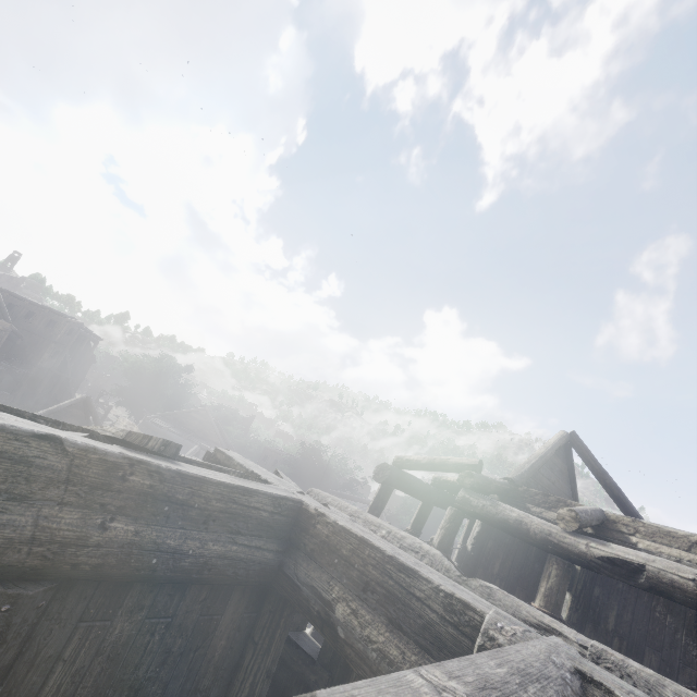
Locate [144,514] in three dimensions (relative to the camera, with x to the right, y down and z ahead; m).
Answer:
(-1.50, 1.22, 2.56)

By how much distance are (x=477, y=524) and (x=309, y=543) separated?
26.7 feet

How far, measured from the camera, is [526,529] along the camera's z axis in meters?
7.09

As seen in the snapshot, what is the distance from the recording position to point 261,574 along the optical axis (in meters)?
3.27

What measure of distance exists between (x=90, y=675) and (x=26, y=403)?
1804 inches

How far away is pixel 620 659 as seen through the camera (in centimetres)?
322

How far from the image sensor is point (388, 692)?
832mm

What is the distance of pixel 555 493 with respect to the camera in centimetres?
1338

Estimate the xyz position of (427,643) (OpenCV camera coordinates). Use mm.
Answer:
(534, 1991, 2355)

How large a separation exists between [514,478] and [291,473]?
36.2 meters

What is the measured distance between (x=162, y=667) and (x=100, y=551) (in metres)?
1.30

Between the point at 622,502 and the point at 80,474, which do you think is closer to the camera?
the point at 80,474

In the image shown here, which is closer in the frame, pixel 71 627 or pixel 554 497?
pixel 71 627

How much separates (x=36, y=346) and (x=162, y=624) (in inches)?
1783

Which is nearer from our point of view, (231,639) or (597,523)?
(231,639)

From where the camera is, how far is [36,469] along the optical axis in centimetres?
213

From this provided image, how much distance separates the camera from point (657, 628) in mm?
6793

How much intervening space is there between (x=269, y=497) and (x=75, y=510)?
1526 millimetres

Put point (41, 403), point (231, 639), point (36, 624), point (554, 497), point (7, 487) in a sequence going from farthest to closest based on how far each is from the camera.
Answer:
point (41, 403)
point (554, 497)
point (231, 639)
point (36, 624)
point (7, 487)

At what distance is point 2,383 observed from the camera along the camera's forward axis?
3631 centimetres

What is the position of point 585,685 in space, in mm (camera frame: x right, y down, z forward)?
(1225, 1744, 1803)

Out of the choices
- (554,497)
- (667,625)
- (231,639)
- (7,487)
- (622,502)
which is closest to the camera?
(7,487)

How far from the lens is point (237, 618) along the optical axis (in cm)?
325
